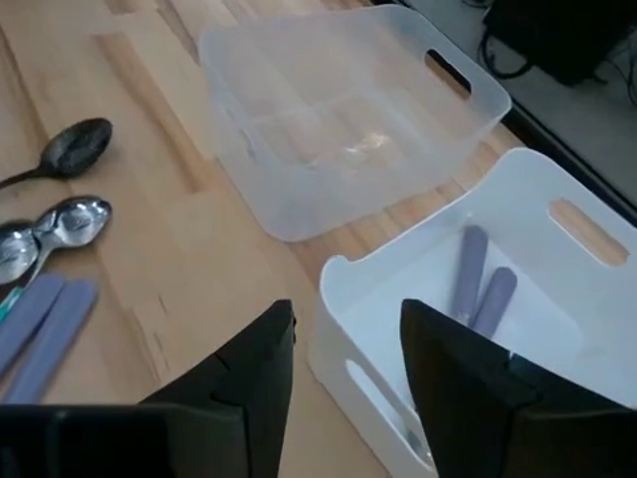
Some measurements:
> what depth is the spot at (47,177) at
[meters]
0.292 m, roughly.
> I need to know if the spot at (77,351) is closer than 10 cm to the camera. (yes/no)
no
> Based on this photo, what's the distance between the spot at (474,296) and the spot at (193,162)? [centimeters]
About 22.8 cm apart.
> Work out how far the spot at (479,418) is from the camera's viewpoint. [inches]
2.7 in or so.
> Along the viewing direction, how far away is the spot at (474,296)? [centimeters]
The depth is 30.0 cm.
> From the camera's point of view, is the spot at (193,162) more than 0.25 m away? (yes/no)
yes
